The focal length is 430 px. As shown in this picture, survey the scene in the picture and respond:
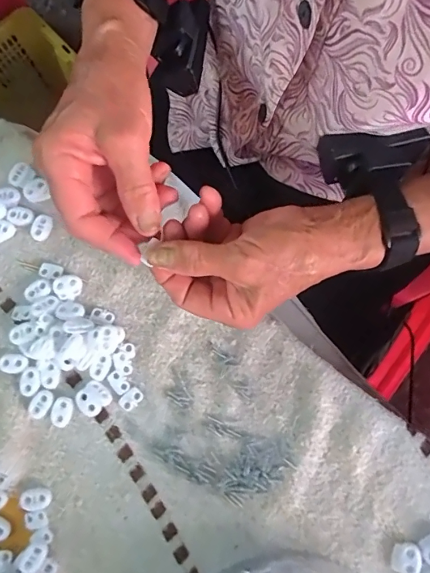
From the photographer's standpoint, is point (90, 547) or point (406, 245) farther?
point (90, 547)

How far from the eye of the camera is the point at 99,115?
25.6cm

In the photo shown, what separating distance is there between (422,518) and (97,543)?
0.782 ft

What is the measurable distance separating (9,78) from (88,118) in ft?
2.158

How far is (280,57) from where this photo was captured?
0.293 m

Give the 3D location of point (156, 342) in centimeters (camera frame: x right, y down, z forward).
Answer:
(-4.6, 4.4, 34.3)

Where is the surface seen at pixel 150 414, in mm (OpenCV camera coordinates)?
(-49, 99, 335)

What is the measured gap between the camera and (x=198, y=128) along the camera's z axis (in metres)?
0.452

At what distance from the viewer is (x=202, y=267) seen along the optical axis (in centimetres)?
27.7

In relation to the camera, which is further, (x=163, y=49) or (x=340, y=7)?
(x=163, y=49)

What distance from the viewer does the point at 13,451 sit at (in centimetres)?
33.0

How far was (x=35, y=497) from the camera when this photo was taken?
12.83 inches

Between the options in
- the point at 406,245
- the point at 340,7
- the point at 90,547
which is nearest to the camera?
the point at 340,7

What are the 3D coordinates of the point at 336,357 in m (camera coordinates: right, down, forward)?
(0.119, 0.069, 0.419)

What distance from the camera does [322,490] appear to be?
12.52 inches

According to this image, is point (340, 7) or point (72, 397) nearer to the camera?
point (340, 7)

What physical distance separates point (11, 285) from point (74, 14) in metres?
0.916

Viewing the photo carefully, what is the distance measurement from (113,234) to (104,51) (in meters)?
0.109

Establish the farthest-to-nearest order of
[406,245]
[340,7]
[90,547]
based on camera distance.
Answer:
[90,547]
[406,245]
[340,7]

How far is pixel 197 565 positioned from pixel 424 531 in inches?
6.51

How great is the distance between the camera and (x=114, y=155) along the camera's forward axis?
260 mm

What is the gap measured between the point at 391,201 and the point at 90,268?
23.7 cm

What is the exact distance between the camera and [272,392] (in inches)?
13.13
